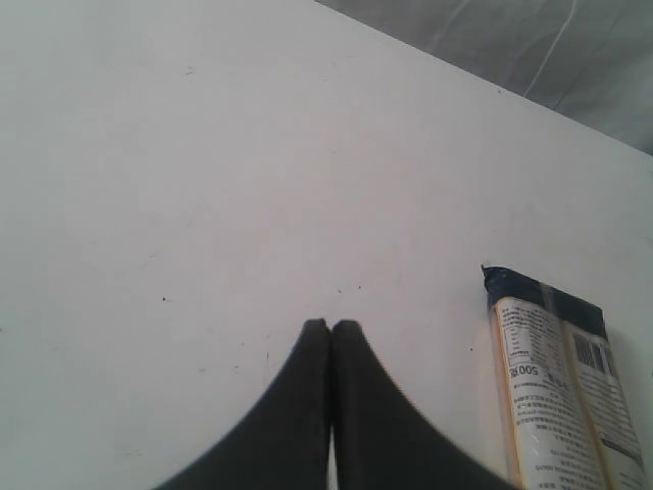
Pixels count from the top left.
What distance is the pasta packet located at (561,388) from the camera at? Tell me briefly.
Looks like 0.279 m.
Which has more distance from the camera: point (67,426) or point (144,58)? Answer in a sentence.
I'd go with point (144,58).
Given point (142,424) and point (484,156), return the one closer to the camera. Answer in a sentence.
That would be point (142,424).
